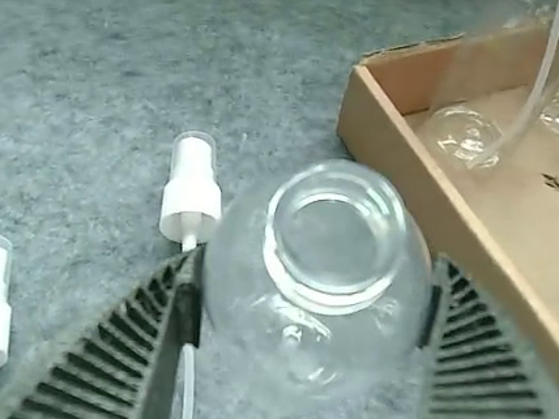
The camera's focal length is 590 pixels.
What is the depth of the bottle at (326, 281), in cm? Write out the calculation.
Actual span ~ 4.5 cm
Opposite edges: (210, 321), (425, 249)
Span in the image = sqrt((425 - 210)**2 + (321 - 249)**2) = 227 px
Depth = focal length * actual span / span in the image = 590 * 4.5 / 227 = 11.7 cm
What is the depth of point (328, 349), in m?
0.108
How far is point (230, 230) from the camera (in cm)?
12.1
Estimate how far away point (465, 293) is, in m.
0.108
